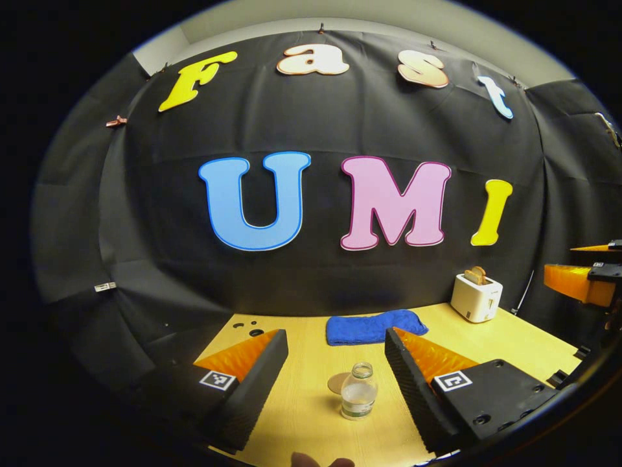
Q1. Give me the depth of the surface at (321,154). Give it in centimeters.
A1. ~53.9 centimeters.

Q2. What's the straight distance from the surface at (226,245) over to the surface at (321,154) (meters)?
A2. ~0.408 meters.

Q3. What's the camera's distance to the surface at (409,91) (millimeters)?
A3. ~475 millimeters.

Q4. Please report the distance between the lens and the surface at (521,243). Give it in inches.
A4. ~22.4 inches.

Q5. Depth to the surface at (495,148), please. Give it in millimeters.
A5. ~492 millimeters.

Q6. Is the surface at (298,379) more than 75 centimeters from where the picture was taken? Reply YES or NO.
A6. NO.

